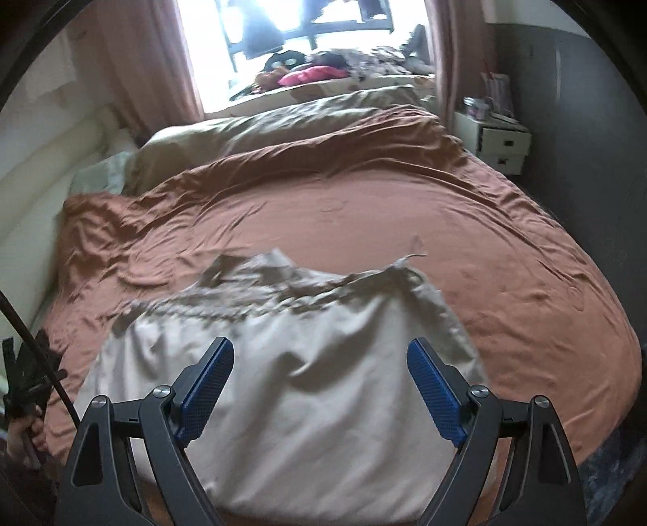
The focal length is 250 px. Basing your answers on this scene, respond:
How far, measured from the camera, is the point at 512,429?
55mm

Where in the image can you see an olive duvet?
(282,125)
